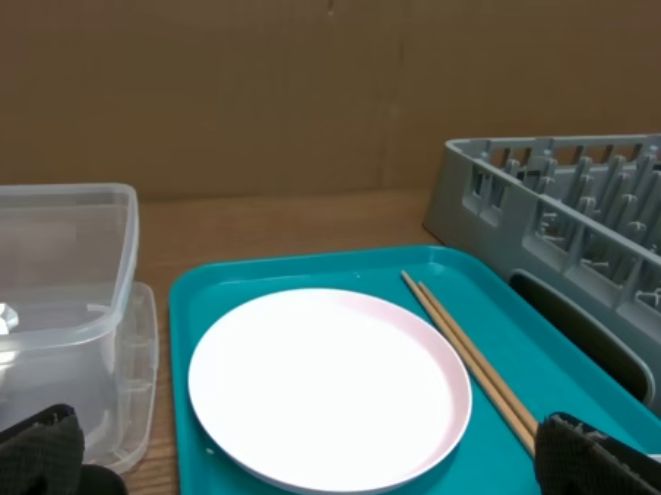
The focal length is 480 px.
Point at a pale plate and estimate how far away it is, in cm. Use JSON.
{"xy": [331, 394], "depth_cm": 32.3}
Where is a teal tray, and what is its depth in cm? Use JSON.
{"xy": [477, 488], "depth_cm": 27.2}
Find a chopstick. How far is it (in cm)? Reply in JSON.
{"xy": [506, 402], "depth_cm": 33.0}
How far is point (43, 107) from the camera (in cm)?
51.0
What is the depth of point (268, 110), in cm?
57.2
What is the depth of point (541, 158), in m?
0.594
